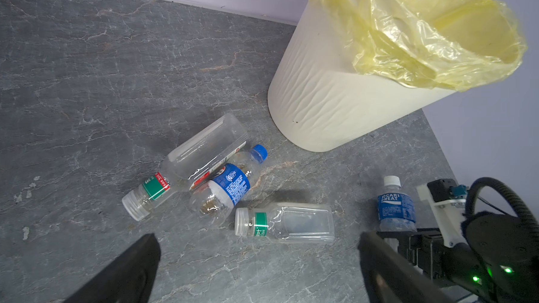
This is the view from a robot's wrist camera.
### right or left: to end up in the horizontal centre of the frame, which way does the red-green label @ (156, 187) move?
Right.

### How should the gripper move sideways to get away from the blue label @ (231, 184): to the left or to the right?
Right.

